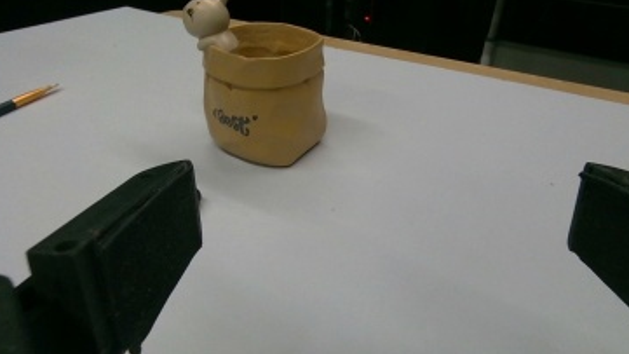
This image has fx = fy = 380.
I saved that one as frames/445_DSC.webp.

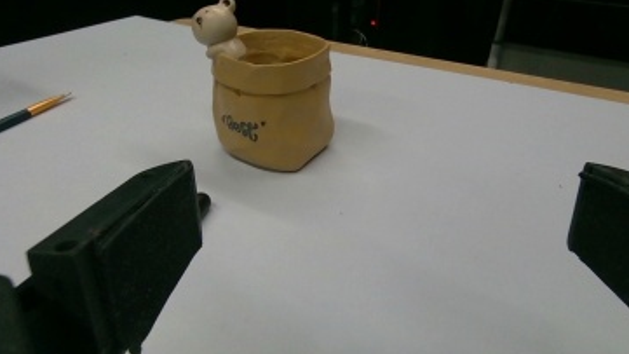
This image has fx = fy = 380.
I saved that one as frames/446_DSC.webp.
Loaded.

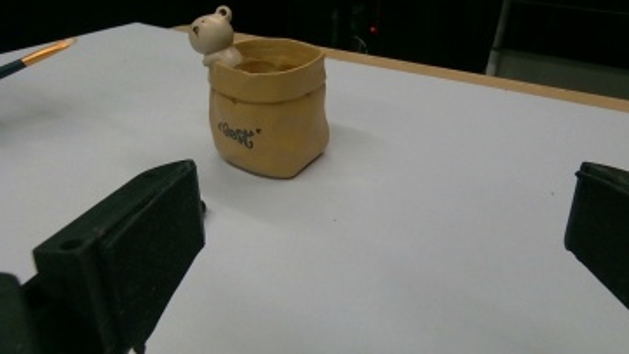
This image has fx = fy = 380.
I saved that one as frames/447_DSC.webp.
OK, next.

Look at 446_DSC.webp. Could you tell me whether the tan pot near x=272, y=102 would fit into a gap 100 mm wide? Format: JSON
{"answer": true}
